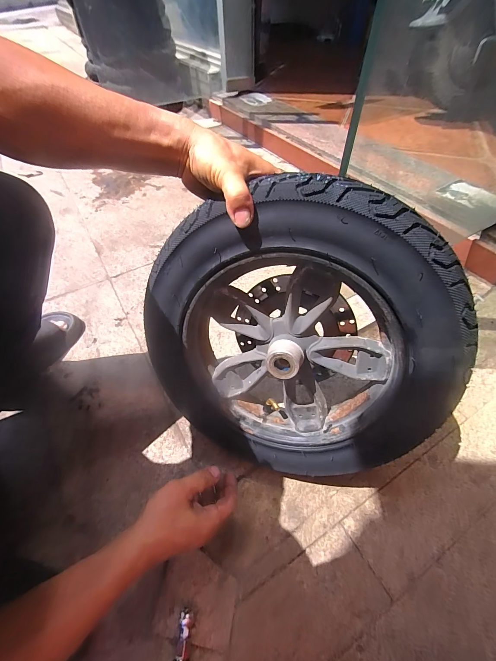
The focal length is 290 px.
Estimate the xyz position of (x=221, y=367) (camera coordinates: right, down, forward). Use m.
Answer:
(-0.038, 0.053, 0.419)

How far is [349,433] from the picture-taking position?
1.228ft

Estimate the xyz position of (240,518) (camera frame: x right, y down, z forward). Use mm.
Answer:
(-12, 278, 429)

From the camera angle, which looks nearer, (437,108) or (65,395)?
(65,395)

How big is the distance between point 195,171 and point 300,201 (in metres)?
0.112

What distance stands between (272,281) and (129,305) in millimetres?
439

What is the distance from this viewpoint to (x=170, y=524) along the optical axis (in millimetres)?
301

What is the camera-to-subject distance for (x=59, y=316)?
25.48 inches

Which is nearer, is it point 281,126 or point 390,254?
point 390,254

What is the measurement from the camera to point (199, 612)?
36.8 cm

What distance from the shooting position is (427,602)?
366mm

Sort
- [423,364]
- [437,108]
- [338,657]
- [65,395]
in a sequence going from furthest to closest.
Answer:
[437,108]
[65,395]
[338,657]
[423,364]

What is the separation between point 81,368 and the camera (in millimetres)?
594

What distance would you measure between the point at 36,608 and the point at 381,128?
1.490m

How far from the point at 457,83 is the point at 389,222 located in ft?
3.825

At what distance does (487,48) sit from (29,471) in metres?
1.521

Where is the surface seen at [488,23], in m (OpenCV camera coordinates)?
(0.694, -0.883, 0.835)

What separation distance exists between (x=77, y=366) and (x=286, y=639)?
21.89 inches

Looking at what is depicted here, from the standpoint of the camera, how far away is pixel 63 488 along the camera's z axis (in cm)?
45.8

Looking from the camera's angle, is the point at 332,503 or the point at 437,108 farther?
the point at 437,108

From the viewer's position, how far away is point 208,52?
1.471 metres

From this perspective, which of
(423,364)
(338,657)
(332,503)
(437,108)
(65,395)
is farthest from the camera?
(437,108)

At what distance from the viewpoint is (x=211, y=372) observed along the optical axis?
0.427m
